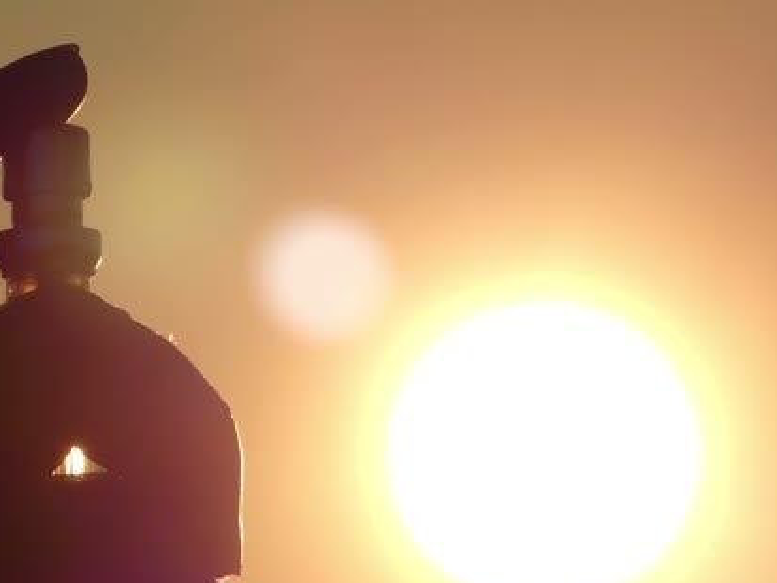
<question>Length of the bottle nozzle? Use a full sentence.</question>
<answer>The longest measurement of the bottle nozzle is around 1.0 inches.</answer>
